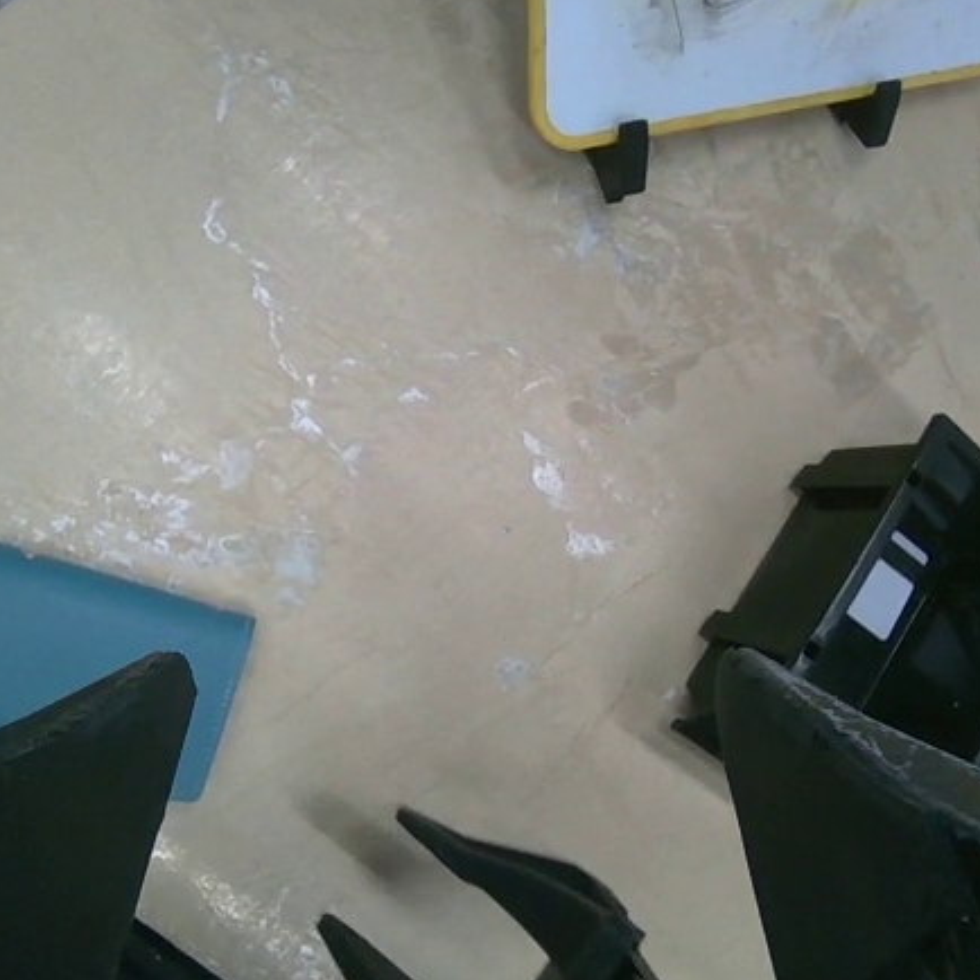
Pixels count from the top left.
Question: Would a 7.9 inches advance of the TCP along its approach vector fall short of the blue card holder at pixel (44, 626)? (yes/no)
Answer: no

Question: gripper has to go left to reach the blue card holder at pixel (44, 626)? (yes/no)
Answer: yes

